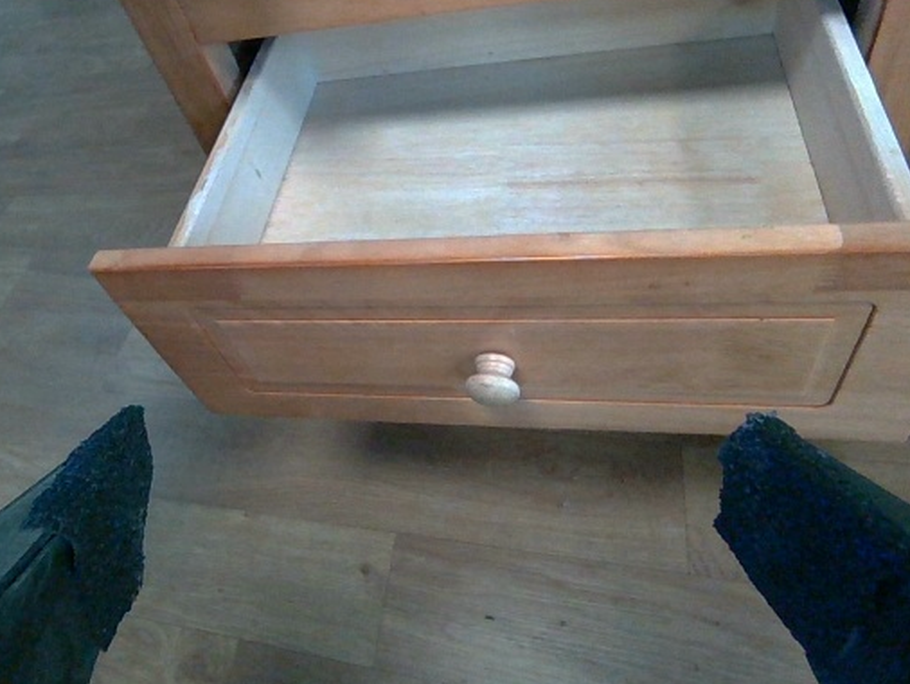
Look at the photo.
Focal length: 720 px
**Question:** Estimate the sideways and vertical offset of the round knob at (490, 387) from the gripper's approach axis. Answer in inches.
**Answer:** Shift 1.7 inches to the right and 5.2 inches down.

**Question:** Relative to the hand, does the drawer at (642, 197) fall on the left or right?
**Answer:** It's right for the drawer at (642, 197).

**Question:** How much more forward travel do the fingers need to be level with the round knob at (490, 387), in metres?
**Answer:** 0.170 metres.

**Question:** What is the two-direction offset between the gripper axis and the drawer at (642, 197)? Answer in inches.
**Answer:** The in-plane displacement from the gripper axis to the drawer at (642, 197) amounts to 5.8 inches to the right and 3.9 inches down.

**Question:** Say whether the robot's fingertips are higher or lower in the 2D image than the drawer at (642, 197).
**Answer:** In the 2D image, the robot's fingertips appear lower than the drawer at (642, 197).

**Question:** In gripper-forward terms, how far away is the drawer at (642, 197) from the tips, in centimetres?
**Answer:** Looks like 30.2 centimetres.

